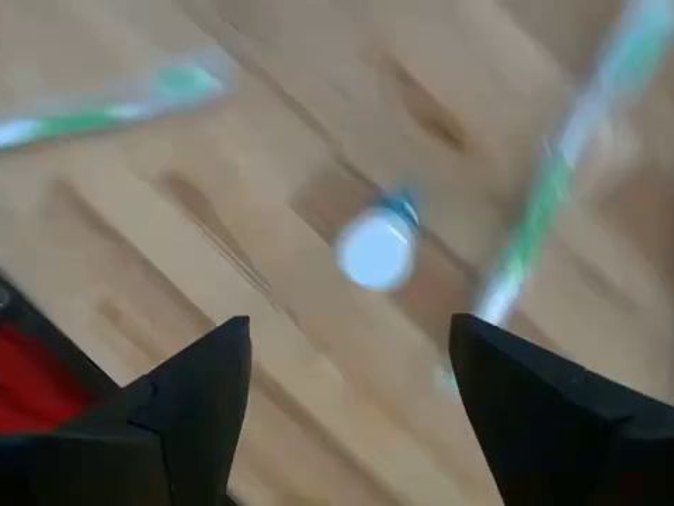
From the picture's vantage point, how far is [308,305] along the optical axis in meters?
0.26

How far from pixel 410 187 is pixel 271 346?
4.92 inches

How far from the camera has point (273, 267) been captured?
254 mm

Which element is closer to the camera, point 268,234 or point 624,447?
point 624,447

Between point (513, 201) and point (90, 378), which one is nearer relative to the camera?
point (513, 201)

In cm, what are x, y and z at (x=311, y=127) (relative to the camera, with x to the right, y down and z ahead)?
(-1.3, -6.2, 22.4)

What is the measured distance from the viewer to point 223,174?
0.24 metres

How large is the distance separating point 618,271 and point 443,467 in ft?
0.48

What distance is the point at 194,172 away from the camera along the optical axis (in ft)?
0.81

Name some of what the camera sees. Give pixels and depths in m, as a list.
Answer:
- small blue bottle [379,250]: 0.143 m

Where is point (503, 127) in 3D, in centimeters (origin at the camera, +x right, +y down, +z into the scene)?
(7.4, -5.6, 20.5)

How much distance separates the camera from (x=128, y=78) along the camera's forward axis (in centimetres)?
23.7

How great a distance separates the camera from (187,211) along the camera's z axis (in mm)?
255

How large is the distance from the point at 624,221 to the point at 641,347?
6.4cm

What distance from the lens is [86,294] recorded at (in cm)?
29.2

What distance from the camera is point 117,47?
23.3cm

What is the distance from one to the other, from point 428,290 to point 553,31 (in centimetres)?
12.7

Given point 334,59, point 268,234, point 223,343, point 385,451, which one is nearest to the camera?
point 223,343
